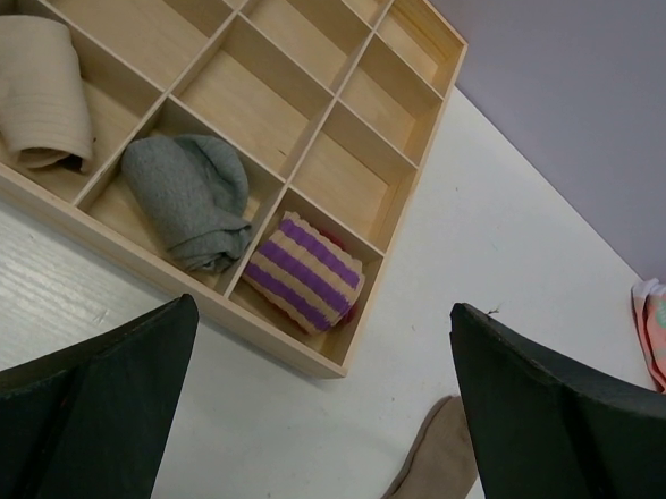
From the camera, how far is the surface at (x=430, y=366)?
17.9 in
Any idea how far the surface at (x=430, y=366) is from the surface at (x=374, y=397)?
3.1 in
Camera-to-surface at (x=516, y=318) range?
21.5 in
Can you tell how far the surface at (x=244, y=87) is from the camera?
16.3 in
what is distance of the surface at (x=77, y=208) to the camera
11.2 in
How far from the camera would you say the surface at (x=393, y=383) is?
16.7 in
